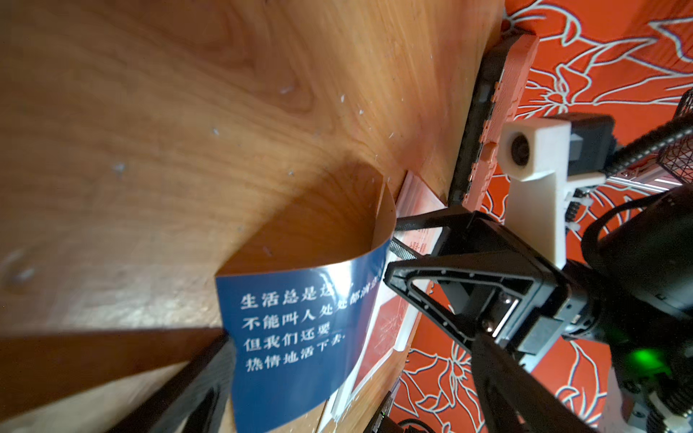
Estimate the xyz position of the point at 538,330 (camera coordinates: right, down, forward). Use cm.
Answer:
(11.4, 6.9, 14.6)

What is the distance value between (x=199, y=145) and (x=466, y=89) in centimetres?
32.9

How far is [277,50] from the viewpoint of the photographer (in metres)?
0.071

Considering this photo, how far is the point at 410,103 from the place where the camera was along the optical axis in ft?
0.548

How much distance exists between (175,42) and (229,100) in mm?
15

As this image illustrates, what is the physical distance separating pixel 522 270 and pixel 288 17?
0.157m

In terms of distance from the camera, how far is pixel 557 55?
0.443 m

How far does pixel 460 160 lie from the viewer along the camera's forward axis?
16.42 inches

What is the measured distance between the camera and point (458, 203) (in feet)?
1.504

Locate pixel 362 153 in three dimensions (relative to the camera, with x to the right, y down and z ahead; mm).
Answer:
(7, -28, 132)

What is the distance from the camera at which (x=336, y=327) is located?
0.383 feet

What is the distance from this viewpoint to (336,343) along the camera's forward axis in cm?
12.0

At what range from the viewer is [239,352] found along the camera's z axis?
0.092 meters

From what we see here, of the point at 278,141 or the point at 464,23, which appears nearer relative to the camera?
the point at 278,141

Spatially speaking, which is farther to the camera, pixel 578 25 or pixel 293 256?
pixel 578 25

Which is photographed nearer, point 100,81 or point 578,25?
point 100,81

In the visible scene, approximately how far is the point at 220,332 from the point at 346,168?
84mm

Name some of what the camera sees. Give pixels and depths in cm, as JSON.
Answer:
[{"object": "card", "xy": [300, 337], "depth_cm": 10.4}]
